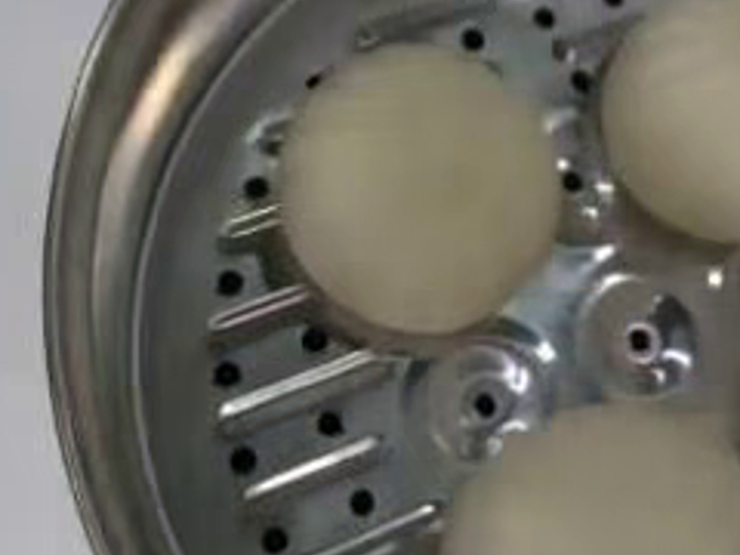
nearer to lens (point [131, 402] / point [655, 399]) = point [131, 402]
point [90, 254] camera range = 23 cm
depth to point [294, 1] = 30 cm
camera-to-point [94, 78] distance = 23 cm
point [467, 457] range from camera = 28 cm
